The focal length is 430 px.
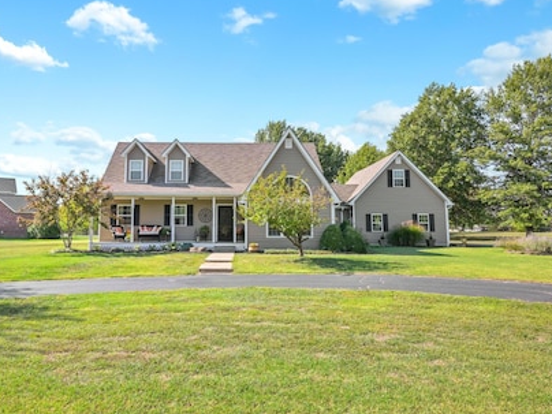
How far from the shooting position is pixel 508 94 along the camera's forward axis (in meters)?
43.8

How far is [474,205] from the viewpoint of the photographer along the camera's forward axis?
44.4 m

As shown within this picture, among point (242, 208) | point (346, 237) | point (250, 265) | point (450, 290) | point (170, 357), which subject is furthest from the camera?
point (346, 237)

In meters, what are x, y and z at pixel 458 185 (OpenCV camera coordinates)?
(17.85, -2.24, 43.83)

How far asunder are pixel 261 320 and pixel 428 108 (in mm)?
43320

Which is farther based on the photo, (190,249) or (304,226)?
(190,249)

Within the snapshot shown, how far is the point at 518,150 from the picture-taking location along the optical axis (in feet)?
138

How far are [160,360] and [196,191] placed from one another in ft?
64.0

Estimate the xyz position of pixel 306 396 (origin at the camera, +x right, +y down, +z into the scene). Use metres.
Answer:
(0.33, 2.16, 5.06)

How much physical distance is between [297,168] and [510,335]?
59.8 feet

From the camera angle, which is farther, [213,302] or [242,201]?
[242,201]

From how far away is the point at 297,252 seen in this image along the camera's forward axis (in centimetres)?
2328

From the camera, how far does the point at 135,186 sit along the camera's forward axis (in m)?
25.7

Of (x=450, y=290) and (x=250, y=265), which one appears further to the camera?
(x=250, y=265)

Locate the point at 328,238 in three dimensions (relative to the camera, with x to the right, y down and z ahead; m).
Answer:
(2.77, 1.67, 23.64)

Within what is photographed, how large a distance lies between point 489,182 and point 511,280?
106 ft

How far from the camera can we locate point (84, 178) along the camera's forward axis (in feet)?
72.2

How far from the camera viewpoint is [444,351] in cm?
691

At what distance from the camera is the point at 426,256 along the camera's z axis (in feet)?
73.6

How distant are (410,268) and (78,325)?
495 inches

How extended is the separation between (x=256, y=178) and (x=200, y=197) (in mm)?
3723

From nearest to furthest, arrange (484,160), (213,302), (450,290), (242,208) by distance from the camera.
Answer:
1. (213,302)
2. (450,290)
3. (242,208)
4. (484,160)

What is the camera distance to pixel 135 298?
10.3 meters
